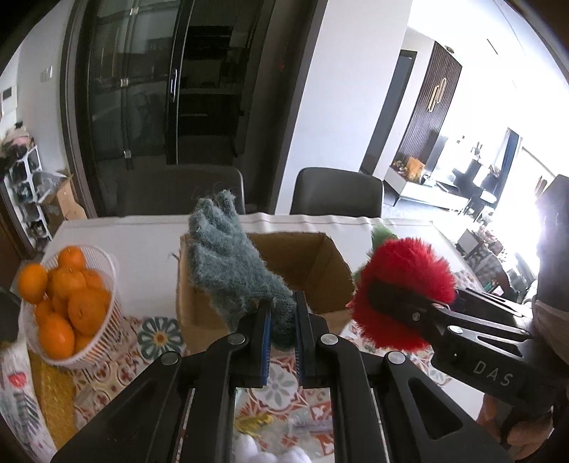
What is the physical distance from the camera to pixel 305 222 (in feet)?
2.029

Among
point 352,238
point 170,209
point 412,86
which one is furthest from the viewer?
point 412,86

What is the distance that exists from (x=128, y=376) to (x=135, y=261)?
252 millimetres

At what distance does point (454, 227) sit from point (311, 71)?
119.54 inches

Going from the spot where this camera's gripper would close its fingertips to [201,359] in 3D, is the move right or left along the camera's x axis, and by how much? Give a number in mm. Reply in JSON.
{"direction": "left", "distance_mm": 30}

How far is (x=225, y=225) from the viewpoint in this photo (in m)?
0.115

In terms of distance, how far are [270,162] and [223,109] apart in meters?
1.737

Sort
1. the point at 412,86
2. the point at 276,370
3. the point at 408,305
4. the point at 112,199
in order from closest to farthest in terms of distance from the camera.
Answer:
the point at 408,305
the point at 276,370
the point at 112,199
the point at 412,86

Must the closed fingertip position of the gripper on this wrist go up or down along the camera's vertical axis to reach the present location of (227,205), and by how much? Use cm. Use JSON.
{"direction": "up", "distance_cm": 5.5}

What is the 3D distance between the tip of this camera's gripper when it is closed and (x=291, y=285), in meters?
0.308

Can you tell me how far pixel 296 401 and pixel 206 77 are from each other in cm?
346.1

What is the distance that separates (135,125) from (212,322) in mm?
1346

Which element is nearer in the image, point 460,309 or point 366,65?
point 460,309

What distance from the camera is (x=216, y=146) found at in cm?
258.8

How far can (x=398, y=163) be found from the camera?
92.52 inches

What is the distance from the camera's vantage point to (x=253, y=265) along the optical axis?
0.117 meters

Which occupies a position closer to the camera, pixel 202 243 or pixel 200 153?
pixel 202 243

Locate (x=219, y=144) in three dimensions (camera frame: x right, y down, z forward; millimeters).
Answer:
(-843, -1327, 2667)

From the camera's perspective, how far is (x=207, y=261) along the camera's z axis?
0.329 feet

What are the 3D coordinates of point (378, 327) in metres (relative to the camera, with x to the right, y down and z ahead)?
(0.058, 0.051, 0.116)

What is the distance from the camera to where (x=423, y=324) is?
0.088 metres

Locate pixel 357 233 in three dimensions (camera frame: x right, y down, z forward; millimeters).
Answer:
(229, -27, 635)

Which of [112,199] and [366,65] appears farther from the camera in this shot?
[112,199]

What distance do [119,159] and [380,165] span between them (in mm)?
2973

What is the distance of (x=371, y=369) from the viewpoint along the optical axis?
65 mm

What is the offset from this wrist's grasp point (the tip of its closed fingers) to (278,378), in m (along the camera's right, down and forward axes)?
(-0.005, 0.187, 0.176)

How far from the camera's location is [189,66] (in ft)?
6.926
